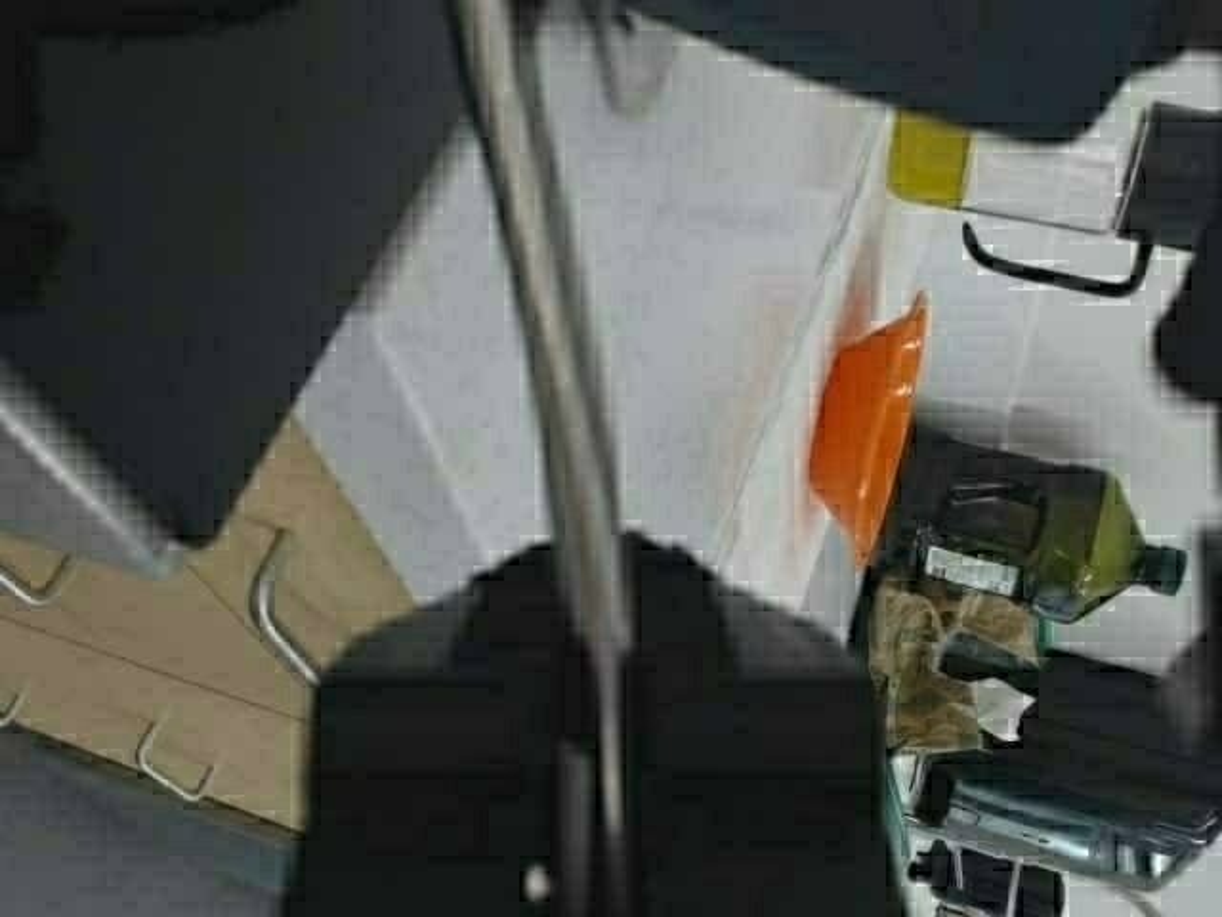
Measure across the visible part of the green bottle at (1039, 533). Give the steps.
True span ≈ 12.8 cm
Edges: (1019, 603), (1059, 465)
Apparent span = √((1059 - 1019)² + (603 - 465)²) = 144 px
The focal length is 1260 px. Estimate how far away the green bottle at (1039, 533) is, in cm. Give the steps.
Distance = focal length × true span / apparent span = 1260 × 12.8 / 144 = 112.0 cm
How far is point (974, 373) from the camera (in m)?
1.117
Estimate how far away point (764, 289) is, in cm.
53.7
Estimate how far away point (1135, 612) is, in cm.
133.6
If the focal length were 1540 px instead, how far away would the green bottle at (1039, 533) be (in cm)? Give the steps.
Distance = focal length × true span / apparent span = 1540 × 12.8 / 144 = 136.9 cm
